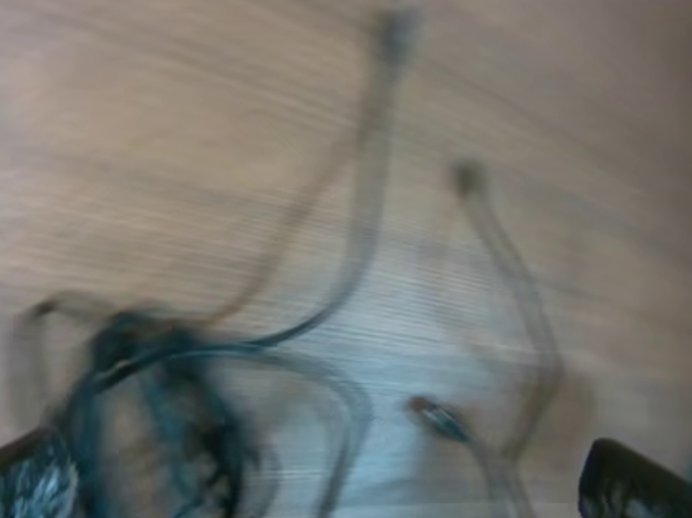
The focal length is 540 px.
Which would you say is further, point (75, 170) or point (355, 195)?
point (355, 195)

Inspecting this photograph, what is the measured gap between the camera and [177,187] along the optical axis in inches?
8.99

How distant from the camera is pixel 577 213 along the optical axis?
39.8cm

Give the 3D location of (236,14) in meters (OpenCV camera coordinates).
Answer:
(-0.051, -0.115, 0.252)

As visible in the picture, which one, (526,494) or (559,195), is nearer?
(526,494)

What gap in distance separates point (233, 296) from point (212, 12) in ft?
0.427

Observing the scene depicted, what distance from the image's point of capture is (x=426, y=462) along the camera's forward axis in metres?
0.294

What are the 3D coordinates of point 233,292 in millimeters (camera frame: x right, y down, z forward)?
(-50, 15, 239)

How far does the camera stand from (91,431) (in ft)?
0.657

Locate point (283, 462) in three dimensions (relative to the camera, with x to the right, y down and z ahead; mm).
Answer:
(-29, 94, 244)

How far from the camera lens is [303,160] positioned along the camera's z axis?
0.872 ft

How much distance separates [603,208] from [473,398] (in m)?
0.200

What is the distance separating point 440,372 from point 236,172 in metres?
0.159

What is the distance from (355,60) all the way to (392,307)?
135 mm

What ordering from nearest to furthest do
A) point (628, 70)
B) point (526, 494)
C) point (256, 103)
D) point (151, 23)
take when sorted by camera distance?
point (151, 23), point (256, 103), point (526, 494), point (628, 70)

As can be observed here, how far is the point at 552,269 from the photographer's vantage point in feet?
1.226

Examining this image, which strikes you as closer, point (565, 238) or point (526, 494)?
point (526, 494)

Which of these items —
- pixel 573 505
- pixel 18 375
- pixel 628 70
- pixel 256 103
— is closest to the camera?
pixel 18 375

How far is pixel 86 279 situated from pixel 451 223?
0.665ft

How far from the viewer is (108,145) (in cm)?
21.3

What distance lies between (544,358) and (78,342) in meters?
0.286

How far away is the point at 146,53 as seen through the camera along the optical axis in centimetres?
22.6

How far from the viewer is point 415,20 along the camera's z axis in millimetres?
319
